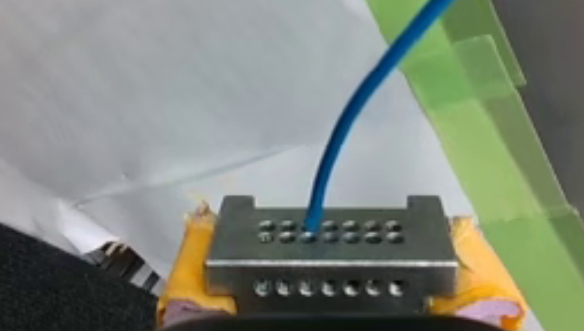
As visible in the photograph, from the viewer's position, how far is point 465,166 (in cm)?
30.0

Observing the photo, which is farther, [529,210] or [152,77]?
[152,77]

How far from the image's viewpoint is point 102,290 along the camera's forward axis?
0.497 meters

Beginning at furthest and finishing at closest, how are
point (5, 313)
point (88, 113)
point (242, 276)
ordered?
point (5, 313), point (88, 113), point (242, 276)

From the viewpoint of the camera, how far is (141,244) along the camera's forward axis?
0.474 meters

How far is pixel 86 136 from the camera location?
1.327ft

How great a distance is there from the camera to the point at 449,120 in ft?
0.939

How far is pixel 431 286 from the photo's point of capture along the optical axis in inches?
4.39

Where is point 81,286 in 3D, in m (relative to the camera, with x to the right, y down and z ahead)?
(-0.146, 0.084, 0.492)

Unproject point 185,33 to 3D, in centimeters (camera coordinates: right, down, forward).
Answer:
(-4.9, -6.0, 31.6)

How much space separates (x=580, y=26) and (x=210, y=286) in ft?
0.603

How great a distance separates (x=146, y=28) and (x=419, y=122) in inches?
5.29

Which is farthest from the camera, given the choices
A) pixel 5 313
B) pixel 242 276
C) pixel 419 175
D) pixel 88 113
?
pixel 5 313

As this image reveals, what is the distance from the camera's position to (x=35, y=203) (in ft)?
1.564

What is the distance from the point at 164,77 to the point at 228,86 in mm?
37

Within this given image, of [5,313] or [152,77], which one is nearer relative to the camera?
[152,77]

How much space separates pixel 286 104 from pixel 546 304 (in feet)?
0.530

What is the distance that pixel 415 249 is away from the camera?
113mm

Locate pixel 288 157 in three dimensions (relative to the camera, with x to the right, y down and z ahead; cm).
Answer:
(-0.2, -0.4, 34.4)

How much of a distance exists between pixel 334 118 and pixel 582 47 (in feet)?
0.364

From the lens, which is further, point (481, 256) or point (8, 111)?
point (8, 111)

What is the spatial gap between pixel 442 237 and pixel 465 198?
0.203 meters

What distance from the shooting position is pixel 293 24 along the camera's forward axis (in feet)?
0.938
